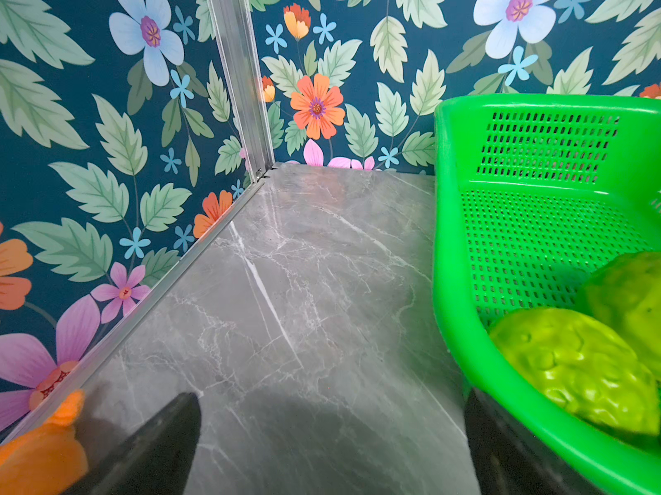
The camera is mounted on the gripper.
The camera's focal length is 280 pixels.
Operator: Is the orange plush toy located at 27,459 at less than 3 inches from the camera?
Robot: No.
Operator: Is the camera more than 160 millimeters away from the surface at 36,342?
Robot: Yes.
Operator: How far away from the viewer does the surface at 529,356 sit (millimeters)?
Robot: 121 millimeters.
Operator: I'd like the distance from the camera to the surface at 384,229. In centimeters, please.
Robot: 32.1 centimeters.
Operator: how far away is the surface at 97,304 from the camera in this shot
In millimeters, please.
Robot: 290 millimeters.
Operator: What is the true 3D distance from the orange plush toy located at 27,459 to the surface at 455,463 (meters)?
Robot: 0.211 meters.
